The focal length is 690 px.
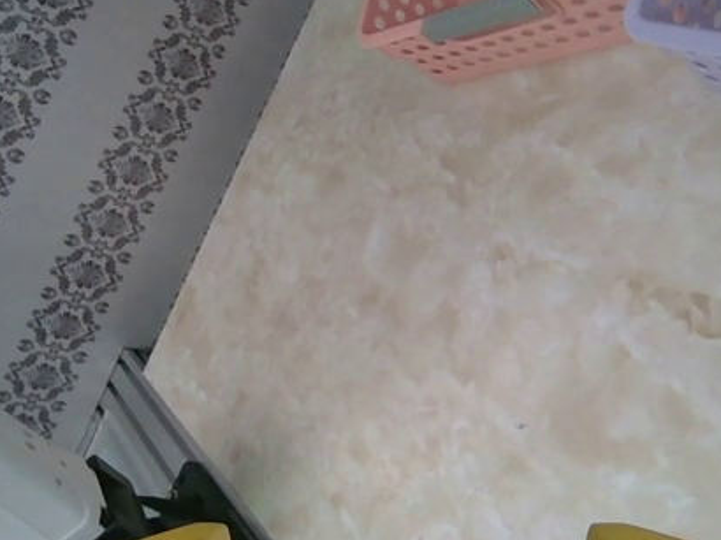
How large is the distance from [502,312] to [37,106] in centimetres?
48.5

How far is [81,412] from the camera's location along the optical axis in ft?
2.56

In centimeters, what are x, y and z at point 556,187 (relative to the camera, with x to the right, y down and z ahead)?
(12.1, -5.1, 42.1)

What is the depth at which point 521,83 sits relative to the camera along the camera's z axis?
46.7cm

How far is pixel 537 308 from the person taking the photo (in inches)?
15.89

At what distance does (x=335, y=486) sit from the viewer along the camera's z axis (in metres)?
0.48

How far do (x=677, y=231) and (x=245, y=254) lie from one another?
1.342 ft

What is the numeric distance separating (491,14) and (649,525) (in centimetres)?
28.4

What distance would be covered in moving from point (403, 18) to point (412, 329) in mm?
223

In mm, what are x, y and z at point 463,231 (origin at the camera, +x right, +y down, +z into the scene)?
(70, -26, 466)

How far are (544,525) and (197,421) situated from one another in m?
0.37

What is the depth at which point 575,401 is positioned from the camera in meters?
0.37

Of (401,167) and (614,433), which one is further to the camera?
(401,167)

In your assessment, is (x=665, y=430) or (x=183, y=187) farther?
(x=183, y=187)

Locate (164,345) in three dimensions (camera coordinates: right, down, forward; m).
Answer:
(-0.200, 0.078, 0.718)

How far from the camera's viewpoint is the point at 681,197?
1.177ft

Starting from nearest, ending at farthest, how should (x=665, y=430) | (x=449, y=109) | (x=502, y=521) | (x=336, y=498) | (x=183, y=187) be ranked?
(x=665, y=430) → (x=502, y=521) → (x=336, y=498) → (x=449, y=109) → (x=183, y=187)

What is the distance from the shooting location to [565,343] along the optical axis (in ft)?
1.26

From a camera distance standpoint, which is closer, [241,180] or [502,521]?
[502,521]

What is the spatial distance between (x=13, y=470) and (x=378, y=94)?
1.255 feet

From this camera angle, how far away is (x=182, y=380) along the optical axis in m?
0.67

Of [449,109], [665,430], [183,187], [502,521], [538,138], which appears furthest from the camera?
[183,187]

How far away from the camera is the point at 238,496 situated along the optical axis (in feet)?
1.83
